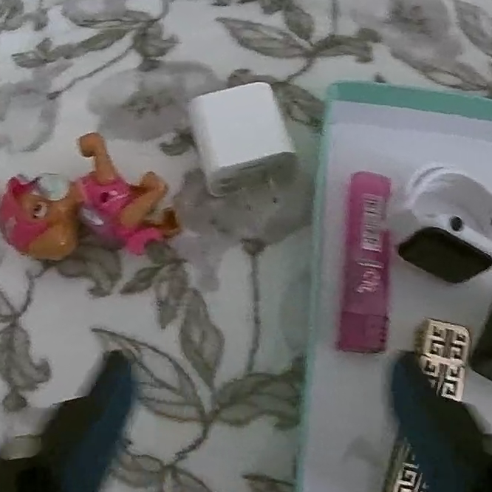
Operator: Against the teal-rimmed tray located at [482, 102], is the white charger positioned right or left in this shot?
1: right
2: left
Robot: 2
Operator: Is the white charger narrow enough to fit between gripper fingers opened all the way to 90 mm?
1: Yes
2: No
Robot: 1
